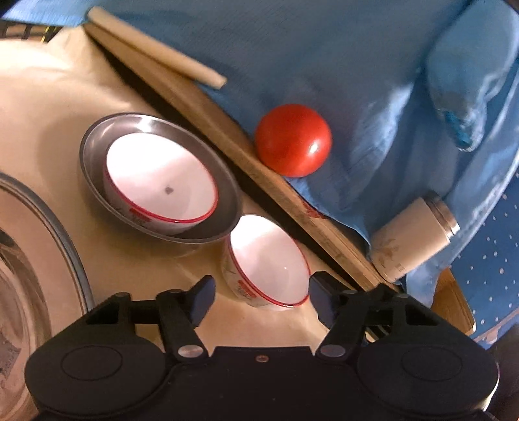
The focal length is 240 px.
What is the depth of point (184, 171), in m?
0.185
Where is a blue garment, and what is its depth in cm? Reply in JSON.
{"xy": [324, 48], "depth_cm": 19.3}
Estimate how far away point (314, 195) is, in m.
0.246
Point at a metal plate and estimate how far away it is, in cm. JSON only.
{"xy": [94, 155], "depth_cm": 12.1}
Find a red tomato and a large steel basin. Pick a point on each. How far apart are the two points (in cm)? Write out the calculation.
Red tomato: pixel (291, 138), depth ≈ 19.2 cm
Large steel basin: pixel (64, 233), depth ≈ 9.0 cm
Difference in the image plane ≈ 14.3 cm
Depth difference = 19.2 - 9.0 = 10.2 cm
Total distance = √(difference in the image plane² + depth difference²) = √(14.3² + 10.2²) = 17.6 cm
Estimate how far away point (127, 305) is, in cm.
8.1
